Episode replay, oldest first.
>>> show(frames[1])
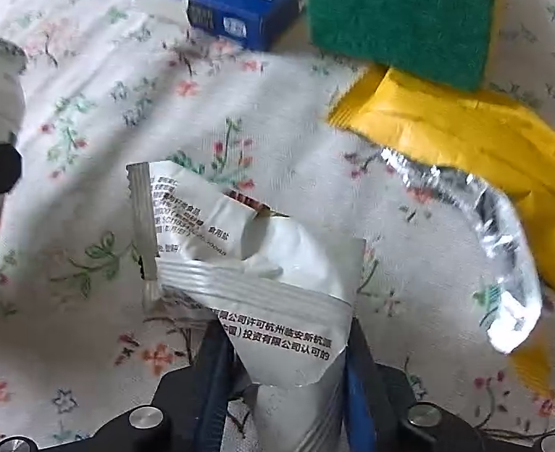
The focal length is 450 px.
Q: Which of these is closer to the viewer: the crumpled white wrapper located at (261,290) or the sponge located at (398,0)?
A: crumpled white wrapper
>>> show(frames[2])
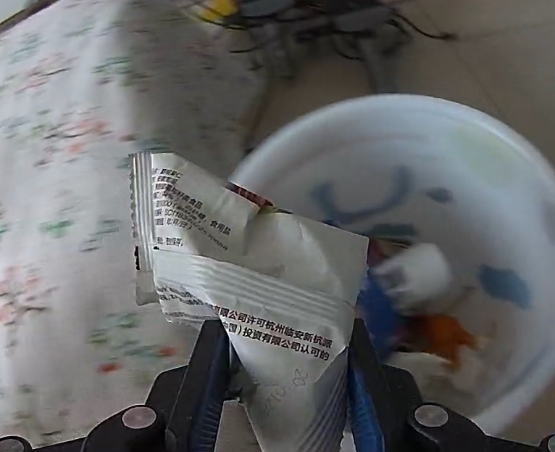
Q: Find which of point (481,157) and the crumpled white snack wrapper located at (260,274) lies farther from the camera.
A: point (481,157)
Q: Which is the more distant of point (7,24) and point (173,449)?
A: point (7,24)
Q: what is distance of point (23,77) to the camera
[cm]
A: 32.7
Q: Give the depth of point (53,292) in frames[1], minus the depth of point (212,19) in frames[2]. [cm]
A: -62.2
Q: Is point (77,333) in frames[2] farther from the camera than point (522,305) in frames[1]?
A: Yep
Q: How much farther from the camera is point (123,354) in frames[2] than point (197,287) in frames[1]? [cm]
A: 7.5
